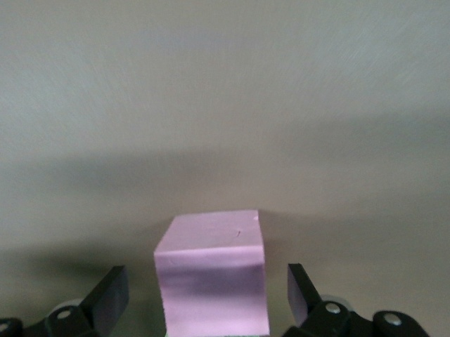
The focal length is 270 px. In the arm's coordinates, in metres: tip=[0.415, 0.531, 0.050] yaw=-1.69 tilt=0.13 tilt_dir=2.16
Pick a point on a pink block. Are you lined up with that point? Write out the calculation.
Pink block: at (211, 281)
Where the gripper would land: (208, 268)
Offset right in the picture ≈ 0.005 m
Offset up in the picture ≈ 0.004 m
Picture right, in the arm's axes = (cos(yaw), sin(yaw)) = (cos(-1.69), sin(-1.69)) = (-0.119, -0.993)
Picture up, in the arm's axes = (-sin(yaw), cos(yaw)) = (0.993, -0.119)
Move = offset right × picture right + offset up × picture up = 0.005 × (-0.119, -0.993) + 0.004 × (0.993, -0.119) = (0.003, -0.005) m
Goal = tip + move = (0.415, 0.531) + (0.003, -0.005) = (0.418, 0.526) m
Distance to move = √(0.003² + (-0.005)²) = 0.006 m
Lined up (within 0.02 m)? 0.006 < 0.02, so yes
